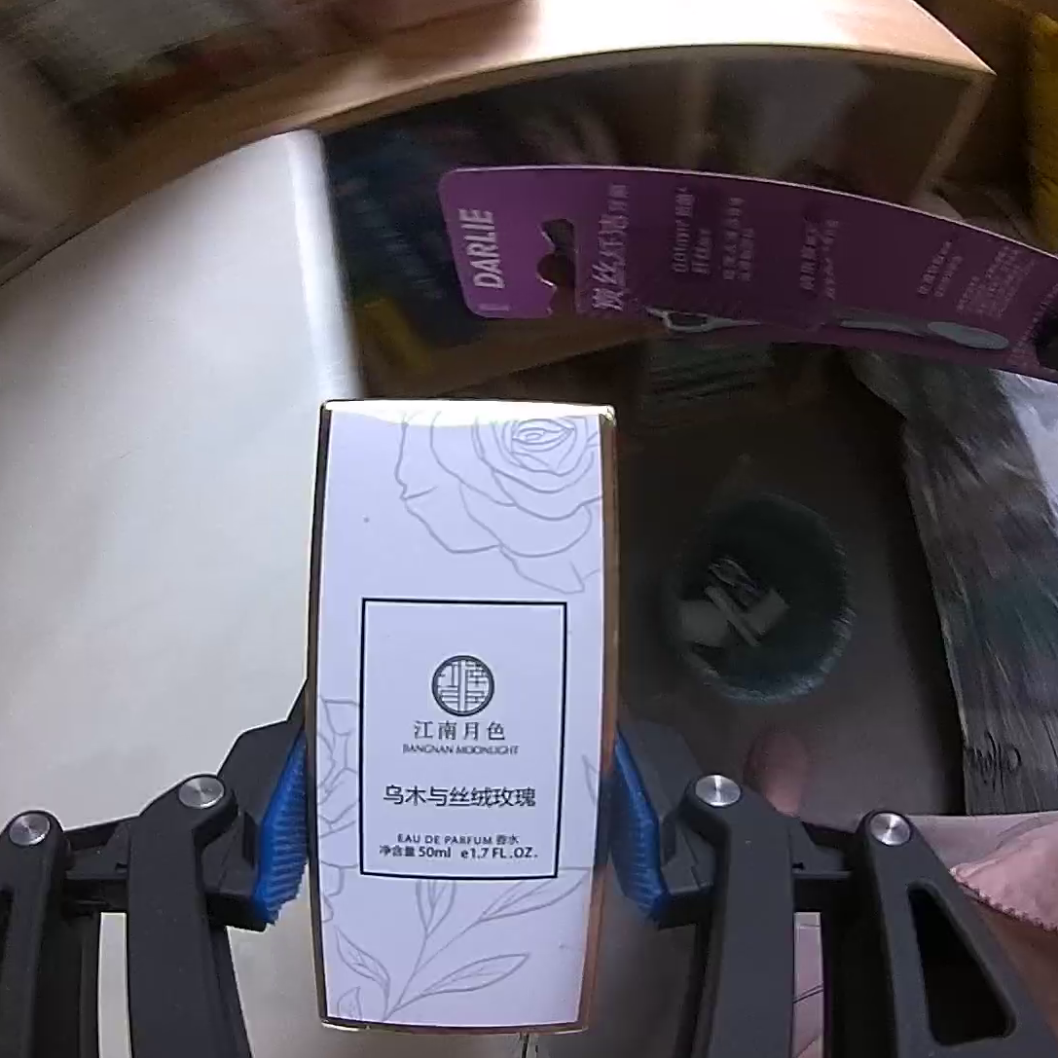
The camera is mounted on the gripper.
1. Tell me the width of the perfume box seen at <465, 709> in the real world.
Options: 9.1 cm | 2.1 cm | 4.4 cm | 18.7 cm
4.4 cm
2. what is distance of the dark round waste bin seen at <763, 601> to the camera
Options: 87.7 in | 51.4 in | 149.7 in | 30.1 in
30.1 in
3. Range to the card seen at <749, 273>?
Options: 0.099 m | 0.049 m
0.099 m
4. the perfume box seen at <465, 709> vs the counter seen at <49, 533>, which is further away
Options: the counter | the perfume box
the counter
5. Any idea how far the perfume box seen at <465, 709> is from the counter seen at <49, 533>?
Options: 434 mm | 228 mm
228 mm
